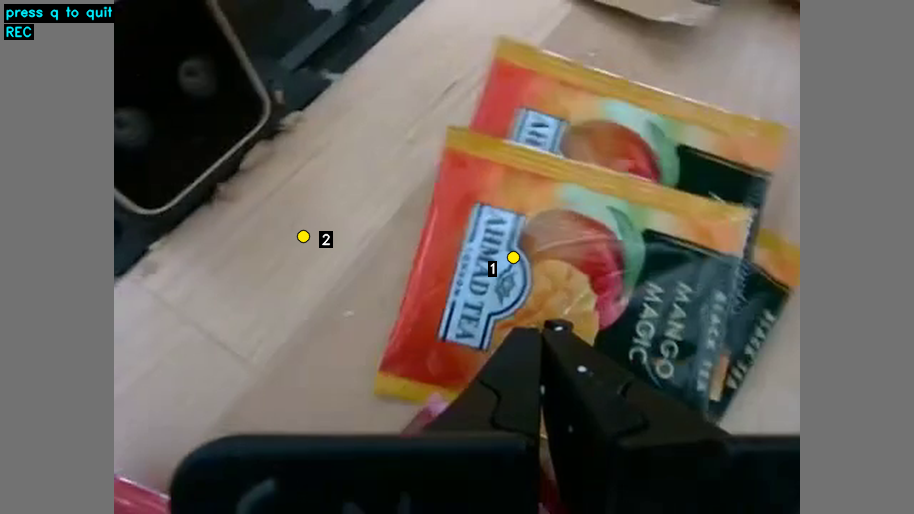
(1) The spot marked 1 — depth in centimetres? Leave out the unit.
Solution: 10.4
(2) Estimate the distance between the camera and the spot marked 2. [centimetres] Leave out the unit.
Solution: 12.6
